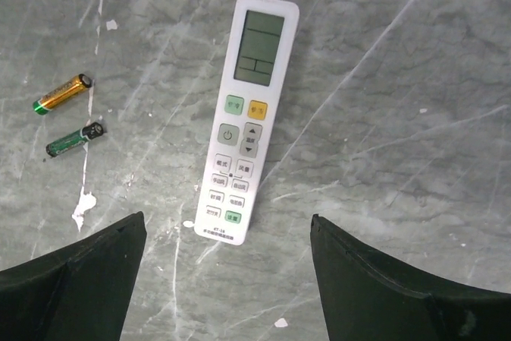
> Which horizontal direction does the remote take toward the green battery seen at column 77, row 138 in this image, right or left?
left
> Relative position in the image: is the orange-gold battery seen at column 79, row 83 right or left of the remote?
left
